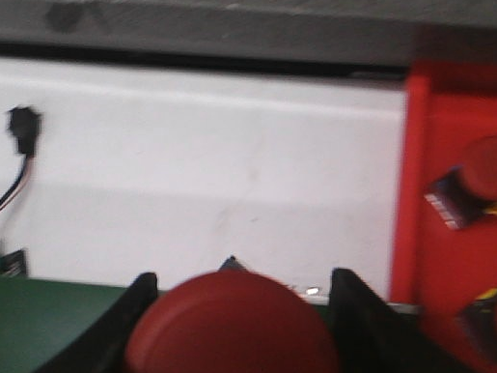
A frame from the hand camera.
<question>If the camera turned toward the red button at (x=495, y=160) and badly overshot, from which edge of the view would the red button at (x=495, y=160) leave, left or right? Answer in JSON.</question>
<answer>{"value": "left"}</answer>
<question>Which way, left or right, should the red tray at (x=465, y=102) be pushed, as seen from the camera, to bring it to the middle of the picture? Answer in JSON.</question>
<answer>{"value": "left"}</answer>
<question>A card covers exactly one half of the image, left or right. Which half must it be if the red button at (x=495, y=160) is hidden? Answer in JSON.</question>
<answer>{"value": "right"}</answer>
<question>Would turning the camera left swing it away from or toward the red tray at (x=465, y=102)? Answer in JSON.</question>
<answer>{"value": "away from"}</answer>
